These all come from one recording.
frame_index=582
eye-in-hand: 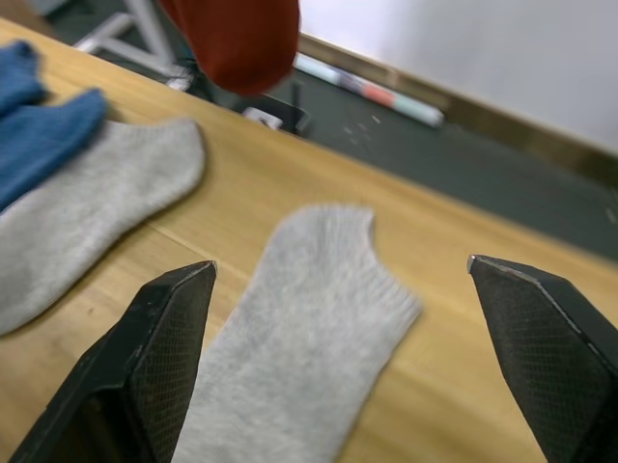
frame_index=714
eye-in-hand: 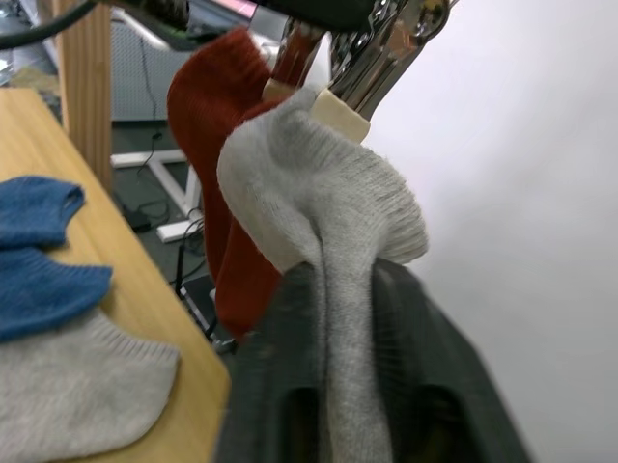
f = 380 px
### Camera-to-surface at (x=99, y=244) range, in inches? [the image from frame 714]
11.9

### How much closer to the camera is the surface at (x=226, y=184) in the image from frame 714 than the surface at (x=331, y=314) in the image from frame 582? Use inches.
2.8

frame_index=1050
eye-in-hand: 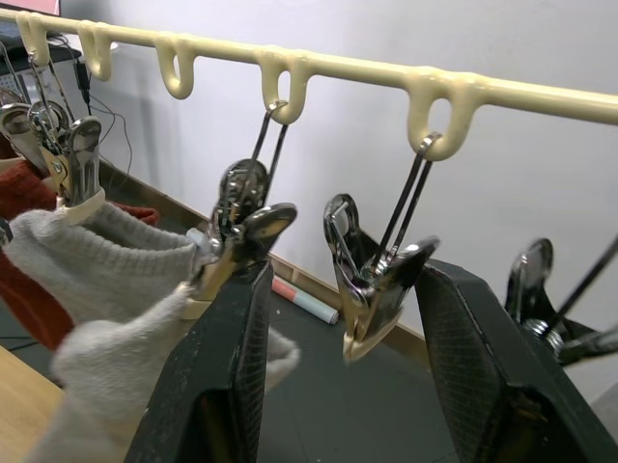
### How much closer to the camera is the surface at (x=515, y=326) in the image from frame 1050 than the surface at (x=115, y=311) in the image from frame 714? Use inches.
7.5

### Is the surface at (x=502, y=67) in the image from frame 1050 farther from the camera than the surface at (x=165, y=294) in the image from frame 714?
yes

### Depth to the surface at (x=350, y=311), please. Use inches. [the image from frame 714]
3.1

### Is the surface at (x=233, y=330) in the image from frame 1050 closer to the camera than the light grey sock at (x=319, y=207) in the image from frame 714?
yes

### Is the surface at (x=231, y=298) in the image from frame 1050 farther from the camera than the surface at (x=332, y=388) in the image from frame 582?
no

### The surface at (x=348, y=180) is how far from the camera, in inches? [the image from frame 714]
4.2

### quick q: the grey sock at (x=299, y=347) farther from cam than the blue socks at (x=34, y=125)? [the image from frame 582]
no

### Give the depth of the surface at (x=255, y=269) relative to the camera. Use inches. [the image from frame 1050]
3.7

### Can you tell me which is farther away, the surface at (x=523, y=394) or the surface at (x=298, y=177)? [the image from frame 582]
surface at (x=298, y=177)

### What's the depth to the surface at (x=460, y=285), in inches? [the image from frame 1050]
3.1

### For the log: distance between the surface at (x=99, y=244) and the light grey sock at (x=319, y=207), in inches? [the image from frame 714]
10.3

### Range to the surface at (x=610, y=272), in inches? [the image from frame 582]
7.5

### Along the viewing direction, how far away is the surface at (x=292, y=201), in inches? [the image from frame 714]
4.3

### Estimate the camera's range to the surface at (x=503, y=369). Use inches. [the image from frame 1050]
2.4

